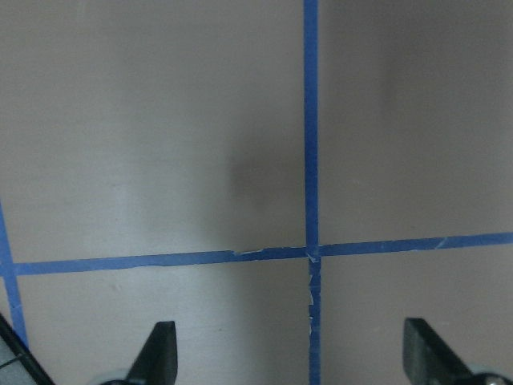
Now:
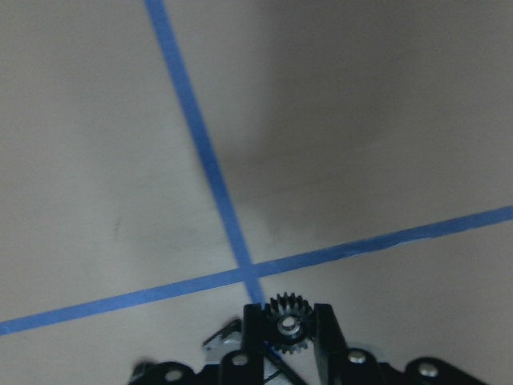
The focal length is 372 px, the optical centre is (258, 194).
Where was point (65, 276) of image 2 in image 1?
out of view
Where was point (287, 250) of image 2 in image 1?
[47, 256]
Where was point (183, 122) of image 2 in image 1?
out of view
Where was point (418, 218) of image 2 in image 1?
[157, 248]
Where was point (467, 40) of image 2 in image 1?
[198, 117]
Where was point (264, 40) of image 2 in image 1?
[38, 87]
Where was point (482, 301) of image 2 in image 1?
[210, 326]
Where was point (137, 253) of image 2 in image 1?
out of view
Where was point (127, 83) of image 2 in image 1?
out of view
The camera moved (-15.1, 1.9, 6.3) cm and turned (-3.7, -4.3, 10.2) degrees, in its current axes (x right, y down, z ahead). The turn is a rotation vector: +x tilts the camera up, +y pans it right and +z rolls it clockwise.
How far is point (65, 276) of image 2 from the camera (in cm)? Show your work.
In image 1: out of view, so can't triangulate
Depth ≈ 24.2 cm
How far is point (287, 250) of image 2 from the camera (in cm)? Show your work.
In image 1: (47, 256)
Lens distortion: small
Without the rotation = (47, 256) rotated by (3.7, 4.3, -10.2) degrees = (96, 262)
Parallax in x = 96 − 287 = -191 px
Pixels from centre = 96 − 258 = -162 px
Depth = (focal length × move right − pixels from centre × move ahead) / parallax = (372 × (-15.1) − (-162) × 6.3) / (-191) = (-5617.2 − (-1020.6)) / (-191) = -4596.6 / (-191) = 24.1 cm
